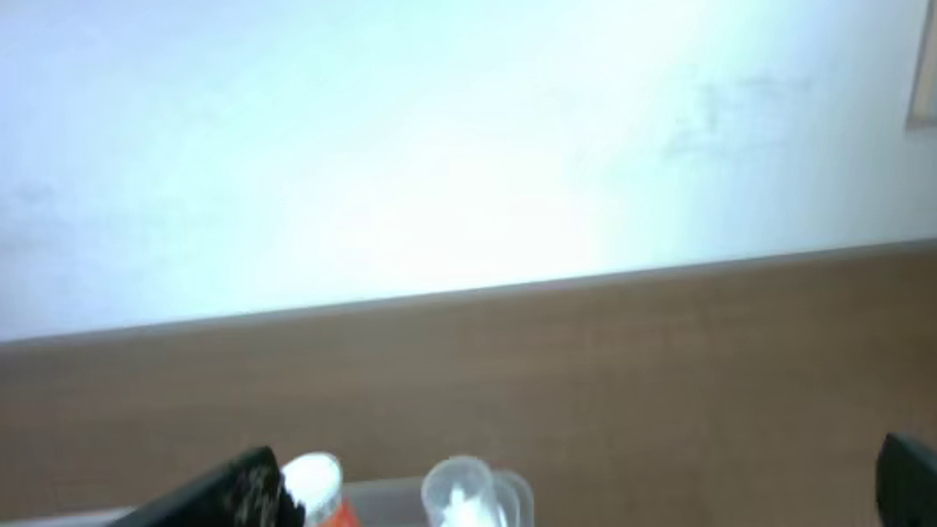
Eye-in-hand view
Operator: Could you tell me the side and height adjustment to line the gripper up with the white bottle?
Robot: 4.2 cm left, 11.5 cm down
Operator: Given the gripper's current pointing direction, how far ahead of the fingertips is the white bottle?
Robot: approx. 10.8 cm
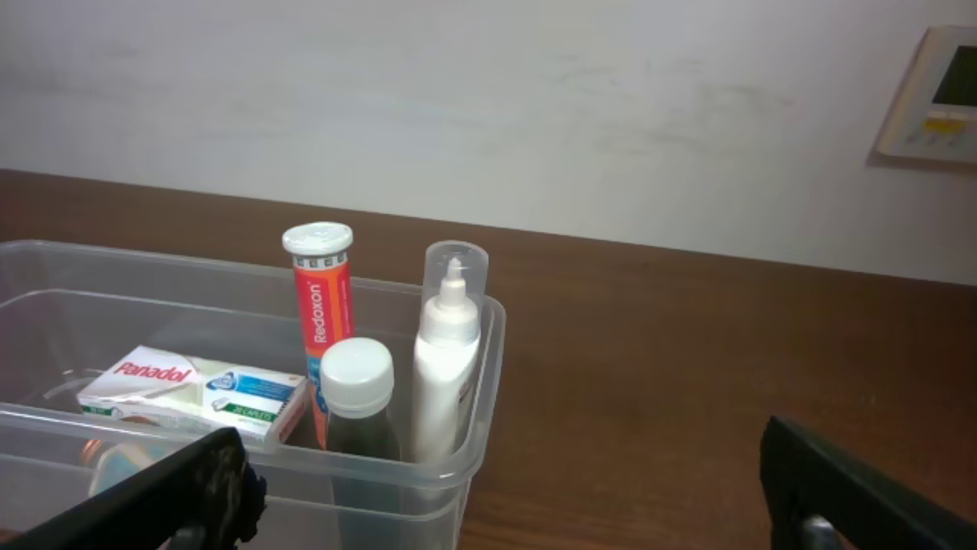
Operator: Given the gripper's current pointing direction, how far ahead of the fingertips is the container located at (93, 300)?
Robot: approx. 21.4 cm
